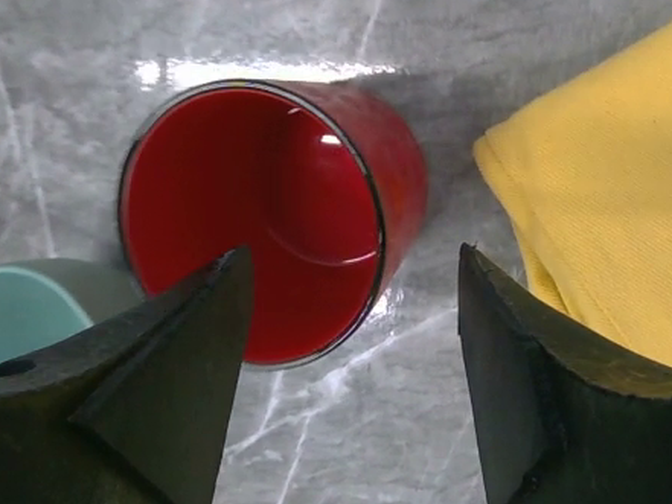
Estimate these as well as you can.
**If the gripper wants to line up with the small teal cup, which way should it move laterally?
A) right
B) left**
B)

**From the camera's view, is the red mug to the right of my hand?
A) No
B) Yes**
A)

